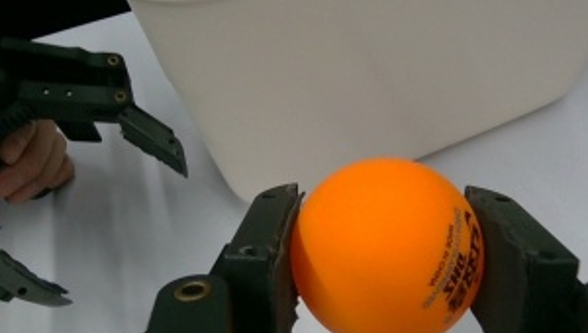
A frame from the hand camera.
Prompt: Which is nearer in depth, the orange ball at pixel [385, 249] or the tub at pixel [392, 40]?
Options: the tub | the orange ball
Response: the orange ball

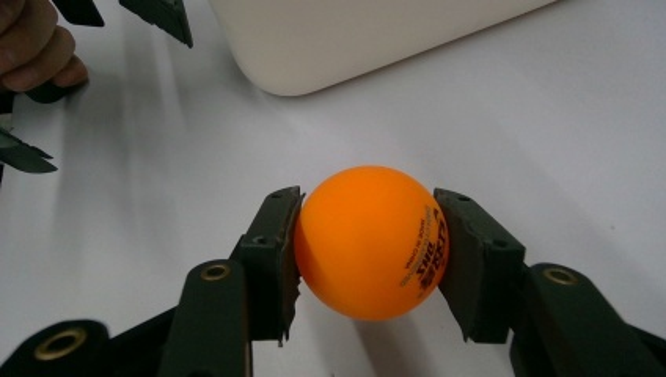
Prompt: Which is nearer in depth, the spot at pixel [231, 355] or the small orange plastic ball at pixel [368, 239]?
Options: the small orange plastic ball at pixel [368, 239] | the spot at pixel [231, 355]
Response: the spot at pixel [231, 355]

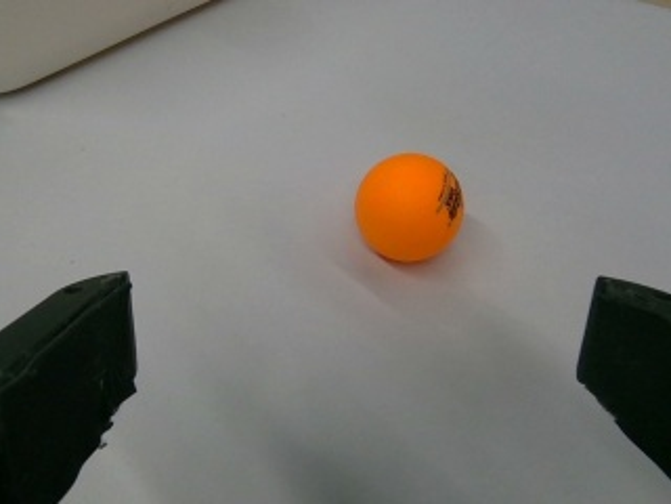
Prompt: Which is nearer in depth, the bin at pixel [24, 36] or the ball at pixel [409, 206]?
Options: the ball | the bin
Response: the ball

